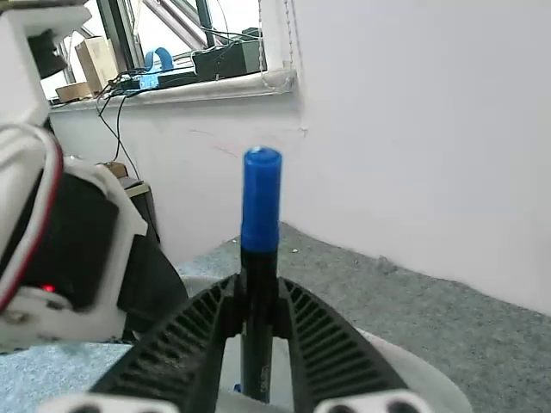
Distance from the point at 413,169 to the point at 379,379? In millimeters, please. 417
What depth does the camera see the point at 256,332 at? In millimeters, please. 128
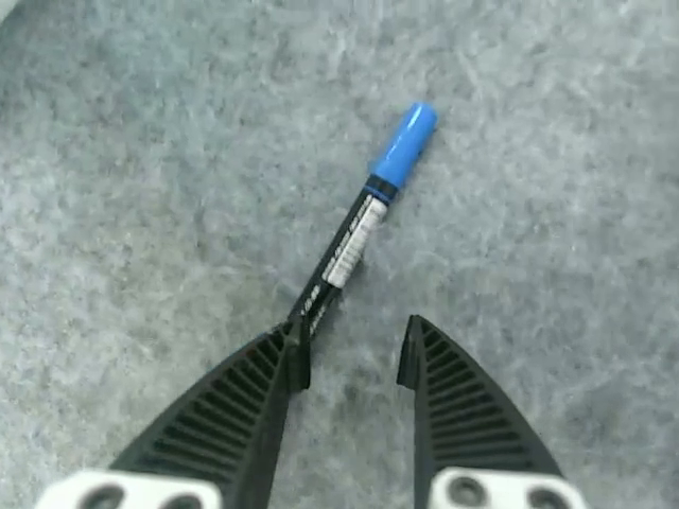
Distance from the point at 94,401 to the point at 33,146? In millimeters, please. 93
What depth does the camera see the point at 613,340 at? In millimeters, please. 142
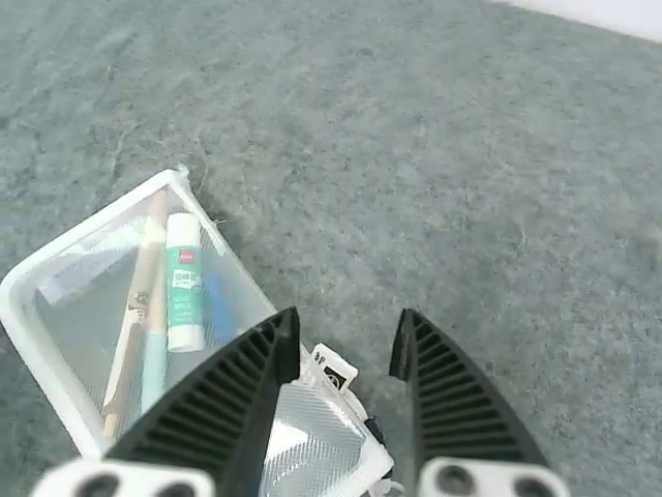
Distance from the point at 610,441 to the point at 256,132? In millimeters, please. 316
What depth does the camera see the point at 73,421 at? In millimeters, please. 242
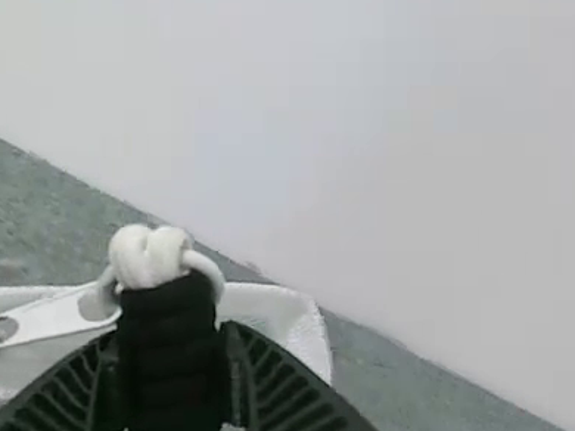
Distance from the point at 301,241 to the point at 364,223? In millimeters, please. 50
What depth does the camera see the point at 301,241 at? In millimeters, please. 507
